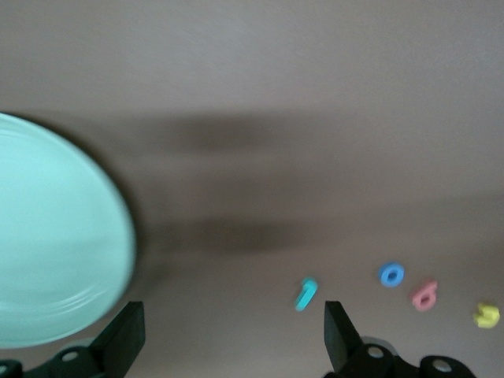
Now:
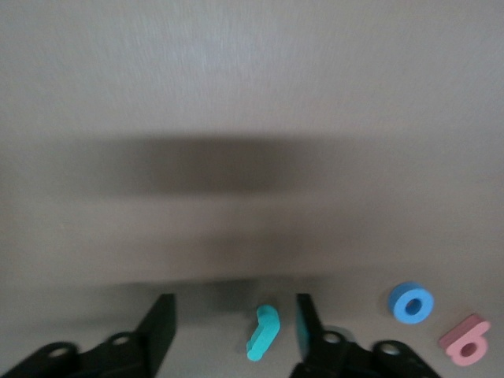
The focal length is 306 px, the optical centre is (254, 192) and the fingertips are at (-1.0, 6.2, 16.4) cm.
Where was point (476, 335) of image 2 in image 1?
[429, 291]
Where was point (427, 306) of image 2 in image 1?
[400, 275]
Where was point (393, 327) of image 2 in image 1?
[381, 289]
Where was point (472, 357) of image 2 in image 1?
[427, 305]
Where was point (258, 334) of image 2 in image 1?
[303, 295]
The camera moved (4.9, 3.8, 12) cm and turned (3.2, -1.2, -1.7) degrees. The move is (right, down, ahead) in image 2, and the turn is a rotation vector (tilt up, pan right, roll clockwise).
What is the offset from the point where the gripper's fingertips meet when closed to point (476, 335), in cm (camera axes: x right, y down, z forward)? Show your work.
Same point in image 1: (429, 291)
Lens distortion: small
With the camera's turn undone = (429, 291) rotated by (-3.2, 1.2, 1.7) degrees = (438, 317)
Disparity in x = 438 − 476 = -38 px
Pixels from centre = 438 − 254 = 184 px
Depth = (focal length × move right − pixels from centre × move ahead) ÷ disparity = (306 × 4.9 − 184 × 12) ÷ (-38) = (1499.4 − 2208) ÷ (-38) = -708.6 ÷ (-38) = 18.6 cm
Right of the camera ≈ 13.6 cm
Down from the camera ≈ 8.9 cm
Offset = (right, down, depth) − fingertips = (13.6, 8.9, 18.6) − (-1.0, 6.2, 16.4) = (14.6, 2.7, 2.2) cm
If I closed now, would that point be between the fingertips? no
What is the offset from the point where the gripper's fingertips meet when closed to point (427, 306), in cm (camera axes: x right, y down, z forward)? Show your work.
Same point in image 1: (400, 275)
Lens distortion: small
With the camera's turn undone = (400, 275) rotated by (-3.2, 1.2, 1.7) degrees = (408, 299)
Disparity in x = 408 − 427 = -19 px
Pixels from centre = 408 − 254 = 154 px
Depth = (focal length × move right − pixels from centre × move ahead) ÷ disparity = (306 × 4.9 − 154 × 12) ÷ (-19) = (1499.4 − 1848) ÷ (-19) = -348.6 ÷ (-19) = 18.3 cm
Right of the camera ≈ 10.4 cm
Down from the camera ≈ 7.0 cm
Offset = (right, down, depth) − fingertips = (10.4, 7.0, 18.3) − (-1.0, 6.2, 16.4) = (11.4, 0.8, 1.9) cm
If I closed now, would that point be between the fingertips? no
